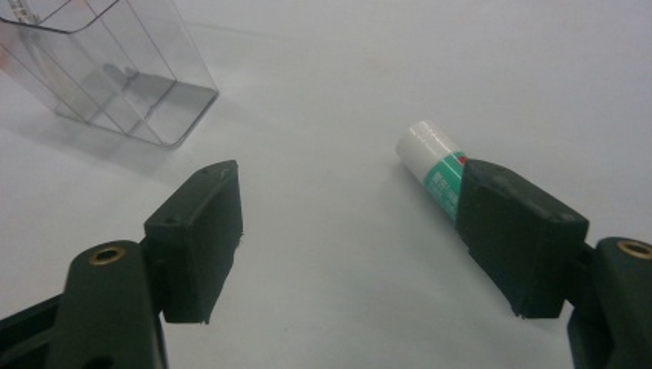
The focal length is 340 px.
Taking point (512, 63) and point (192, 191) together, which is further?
point (512, 63)

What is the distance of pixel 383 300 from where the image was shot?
0.500ft

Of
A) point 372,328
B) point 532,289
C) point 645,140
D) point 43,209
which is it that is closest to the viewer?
point 532,289

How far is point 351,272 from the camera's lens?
0.161 metres

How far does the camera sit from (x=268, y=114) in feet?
0.745

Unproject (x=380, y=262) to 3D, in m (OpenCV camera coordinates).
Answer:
(0.027, 0.038, 0.162)

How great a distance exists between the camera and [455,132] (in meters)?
0.199

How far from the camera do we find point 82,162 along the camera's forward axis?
22.6 centimetres

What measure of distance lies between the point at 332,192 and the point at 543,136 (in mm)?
125

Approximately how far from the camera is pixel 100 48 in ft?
0.527

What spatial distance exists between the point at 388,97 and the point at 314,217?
0.323ft

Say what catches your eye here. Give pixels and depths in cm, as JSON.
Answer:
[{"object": "tube", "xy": [435, 165], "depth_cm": 16.0}]

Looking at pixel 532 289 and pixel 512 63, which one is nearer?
pixel 532 289

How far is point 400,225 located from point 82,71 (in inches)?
7.29

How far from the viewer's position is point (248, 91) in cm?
24.3

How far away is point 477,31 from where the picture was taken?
246 mm

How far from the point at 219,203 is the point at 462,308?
0.118m

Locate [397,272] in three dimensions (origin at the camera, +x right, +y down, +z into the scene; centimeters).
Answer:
(3.4, 4.2, 15.8)
